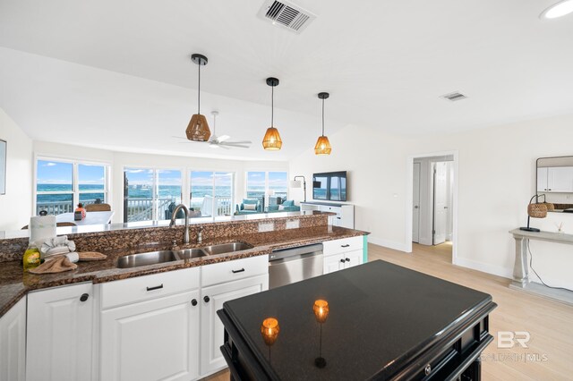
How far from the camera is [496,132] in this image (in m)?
3.60

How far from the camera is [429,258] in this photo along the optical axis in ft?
14.6

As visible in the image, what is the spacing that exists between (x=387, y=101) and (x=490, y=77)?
2.98 feet

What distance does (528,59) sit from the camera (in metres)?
1.77

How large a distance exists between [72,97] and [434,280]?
482 centimetres

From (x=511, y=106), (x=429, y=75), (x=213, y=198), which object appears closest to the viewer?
(x=429, y=75)

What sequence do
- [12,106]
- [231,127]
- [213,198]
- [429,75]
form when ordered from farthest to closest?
[213,198], [231,127], [12,106], [429,75]

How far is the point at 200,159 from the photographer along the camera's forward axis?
311 inches

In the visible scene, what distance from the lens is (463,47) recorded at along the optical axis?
5.37 feet

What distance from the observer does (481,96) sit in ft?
8.11

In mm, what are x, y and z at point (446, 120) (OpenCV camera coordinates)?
(2302, -1012, 3375)

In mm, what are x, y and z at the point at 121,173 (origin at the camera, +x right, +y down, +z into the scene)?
(-4701, -471, 6668)

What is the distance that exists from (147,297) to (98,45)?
1739 millimetres

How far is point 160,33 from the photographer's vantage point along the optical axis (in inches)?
59.8

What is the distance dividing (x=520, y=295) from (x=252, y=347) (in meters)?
3.90

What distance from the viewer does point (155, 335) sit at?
4.67 feet

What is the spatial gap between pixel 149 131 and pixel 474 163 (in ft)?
20.3

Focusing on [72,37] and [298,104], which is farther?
[298,104]

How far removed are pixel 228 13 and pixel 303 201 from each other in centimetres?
651

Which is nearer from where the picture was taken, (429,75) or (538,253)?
(429,75)

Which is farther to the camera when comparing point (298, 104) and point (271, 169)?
point (271, 169)

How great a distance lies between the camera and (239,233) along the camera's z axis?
231cm

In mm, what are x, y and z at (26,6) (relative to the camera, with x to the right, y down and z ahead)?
(-1429, -1011, 1287)
